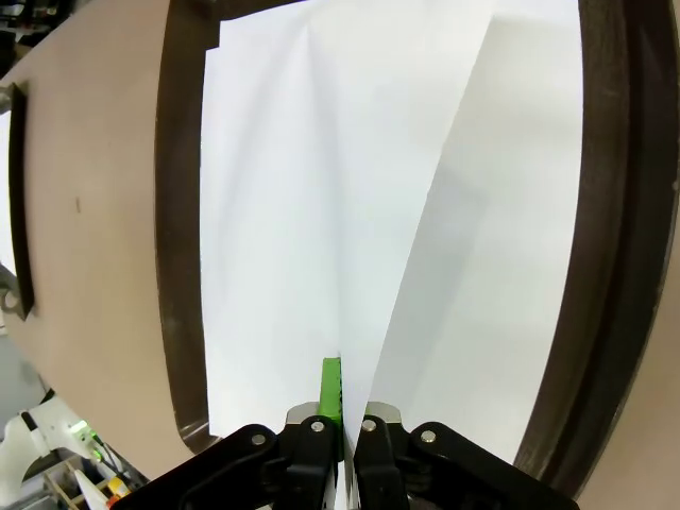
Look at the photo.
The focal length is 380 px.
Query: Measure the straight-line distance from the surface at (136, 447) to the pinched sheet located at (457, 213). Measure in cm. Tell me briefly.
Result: About 47.3 centimeters.
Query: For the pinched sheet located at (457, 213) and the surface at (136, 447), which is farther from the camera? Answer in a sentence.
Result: The surface at (136, 447) is farther.
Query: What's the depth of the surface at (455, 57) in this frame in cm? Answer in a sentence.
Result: The camera is 15.5 centimeters from the surface at (455, 57).
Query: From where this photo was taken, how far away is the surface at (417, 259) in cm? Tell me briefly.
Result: About 18.7 centimeters from the camera.
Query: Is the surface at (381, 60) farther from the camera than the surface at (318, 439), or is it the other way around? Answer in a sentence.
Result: The surface at (381, 60) is further.
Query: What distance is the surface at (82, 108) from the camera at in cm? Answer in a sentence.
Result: Its depth is about 31.5 centimeters.
